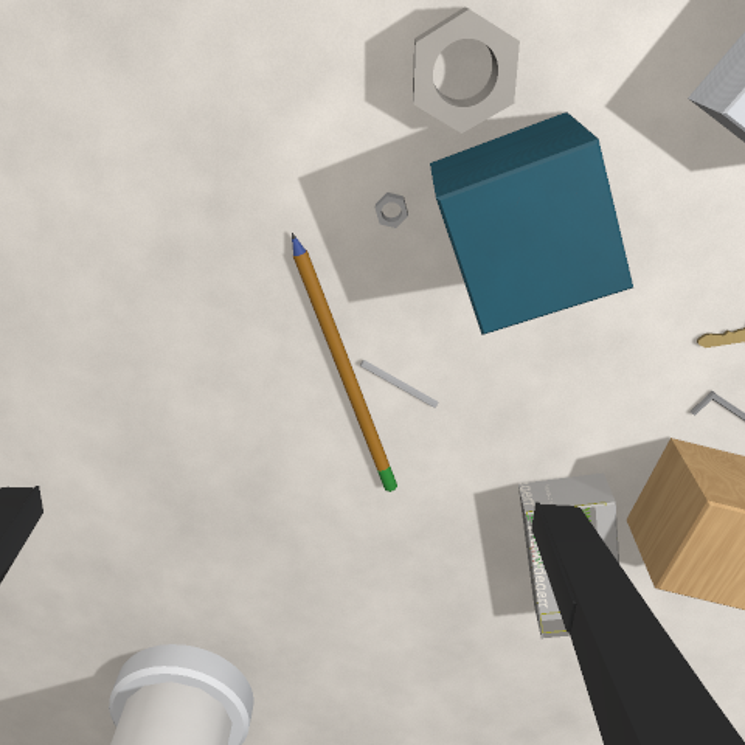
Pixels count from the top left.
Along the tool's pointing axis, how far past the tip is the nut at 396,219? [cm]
About 21.3 cm, forward only.

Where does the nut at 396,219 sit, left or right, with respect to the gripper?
From what I can see, right.

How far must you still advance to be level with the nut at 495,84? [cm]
Approx. 19.4 cm.

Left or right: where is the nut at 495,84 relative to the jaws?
Right, judging by the image.

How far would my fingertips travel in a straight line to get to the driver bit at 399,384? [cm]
23.5 cm, roughly.

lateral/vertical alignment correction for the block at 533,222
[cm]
Shift it 7.8 cm right and 1.5 cm up.

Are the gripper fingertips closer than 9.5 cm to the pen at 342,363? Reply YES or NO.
NO

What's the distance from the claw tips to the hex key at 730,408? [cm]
I'd put it at 30.0 cm.

